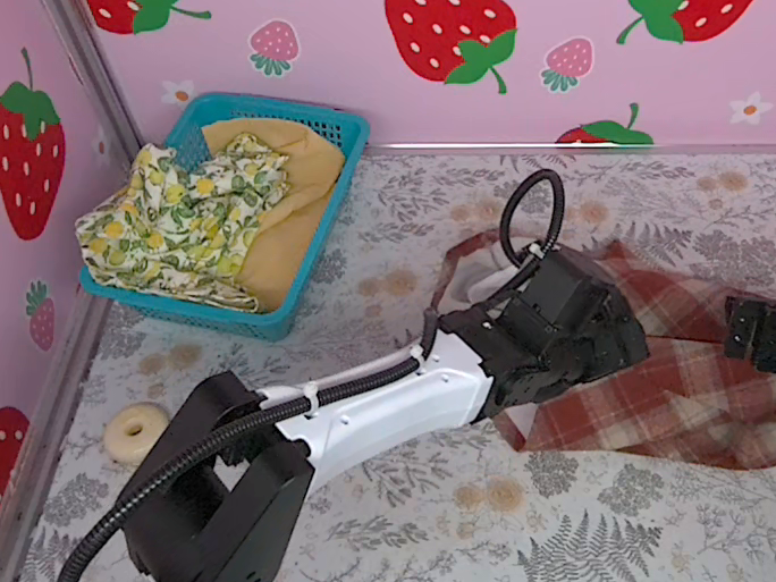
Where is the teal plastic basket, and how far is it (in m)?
(276, 320), 0.941 m
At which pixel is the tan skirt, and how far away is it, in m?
(279, 259), 1.095 m
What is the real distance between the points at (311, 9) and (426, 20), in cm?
15.2
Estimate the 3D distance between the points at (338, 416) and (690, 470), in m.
0.539
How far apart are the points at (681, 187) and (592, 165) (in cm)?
13.3
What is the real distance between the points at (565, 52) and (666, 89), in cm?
16.5
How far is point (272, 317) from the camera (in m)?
0.942
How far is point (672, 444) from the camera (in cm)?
93.1
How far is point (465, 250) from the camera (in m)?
1.043
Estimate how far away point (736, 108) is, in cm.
122.9
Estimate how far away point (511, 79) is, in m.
1.188
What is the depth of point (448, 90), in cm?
119.2
